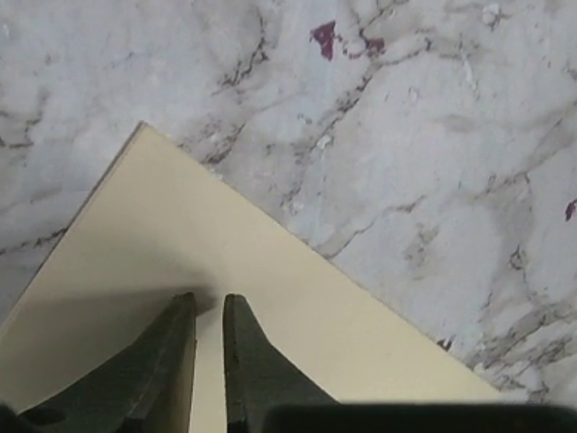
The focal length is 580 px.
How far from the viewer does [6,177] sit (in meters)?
0.114

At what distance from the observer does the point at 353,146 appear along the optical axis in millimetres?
167

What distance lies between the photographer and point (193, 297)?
0.488ft

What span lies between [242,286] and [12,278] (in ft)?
0.200

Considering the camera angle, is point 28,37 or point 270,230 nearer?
point 28,37

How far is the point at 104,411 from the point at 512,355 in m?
0.233

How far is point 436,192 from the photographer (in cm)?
19.5

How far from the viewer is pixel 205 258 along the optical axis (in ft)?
0.487

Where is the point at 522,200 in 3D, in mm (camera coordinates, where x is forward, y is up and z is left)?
(227, 6, -87)

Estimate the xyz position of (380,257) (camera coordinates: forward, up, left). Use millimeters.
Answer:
(190, -13, -29)

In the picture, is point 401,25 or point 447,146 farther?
point 447,146

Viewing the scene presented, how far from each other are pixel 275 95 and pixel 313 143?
0.019 m

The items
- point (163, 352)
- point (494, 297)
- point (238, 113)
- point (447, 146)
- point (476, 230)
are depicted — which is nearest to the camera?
point (163, 352)

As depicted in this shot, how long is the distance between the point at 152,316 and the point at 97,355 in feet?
0.055

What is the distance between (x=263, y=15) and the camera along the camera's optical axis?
136 mm

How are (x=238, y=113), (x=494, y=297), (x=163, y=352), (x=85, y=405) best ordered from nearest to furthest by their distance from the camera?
(x=85, y=405), (x=163, y=352), (x=238, y=113), (x=494, y=297)

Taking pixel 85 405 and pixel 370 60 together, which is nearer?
pixel 85 405

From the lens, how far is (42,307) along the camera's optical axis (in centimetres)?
12.8

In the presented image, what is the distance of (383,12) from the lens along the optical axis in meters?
0.156

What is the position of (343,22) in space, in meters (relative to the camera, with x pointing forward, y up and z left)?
(0.150, 0.049, -0.014)

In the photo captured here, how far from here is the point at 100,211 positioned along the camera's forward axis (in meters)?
0.127

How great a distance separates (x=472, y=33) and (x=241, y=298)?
0.349 feet

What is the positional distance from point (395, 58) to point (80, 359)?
11.5 centimetres
